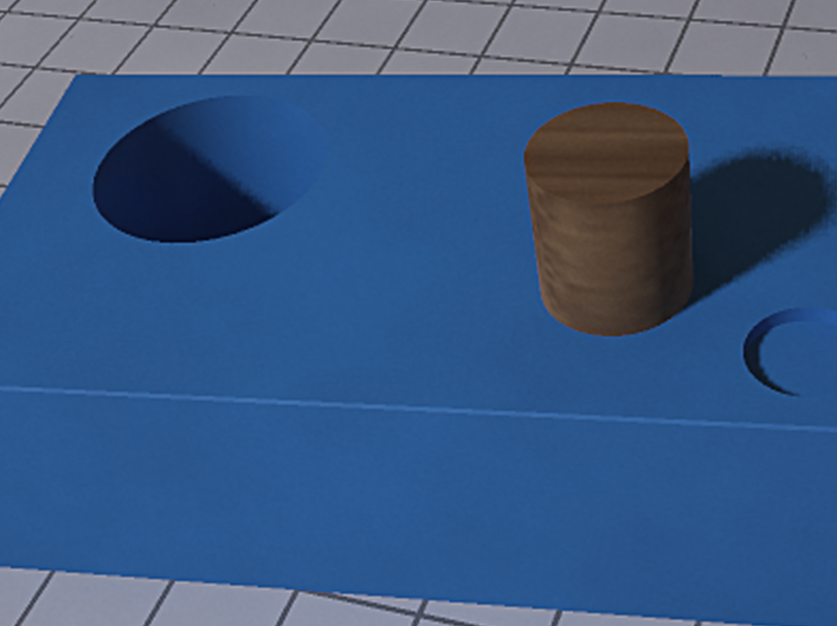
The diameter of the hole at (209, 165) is 4.6 cm.
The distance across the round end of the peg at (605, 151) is 2.6 cm.
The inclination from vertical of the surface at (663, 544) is 0 degrees.
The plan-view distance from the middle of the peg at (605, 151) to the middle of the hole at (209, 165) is 8.8 cm.
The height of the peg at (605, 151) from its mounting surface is 2.8 cm.
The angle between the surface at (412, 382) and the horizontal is 0 degrees.
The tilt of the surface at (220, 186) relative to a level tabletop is 90 degrees.
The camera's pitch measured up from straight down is 48 degrees.
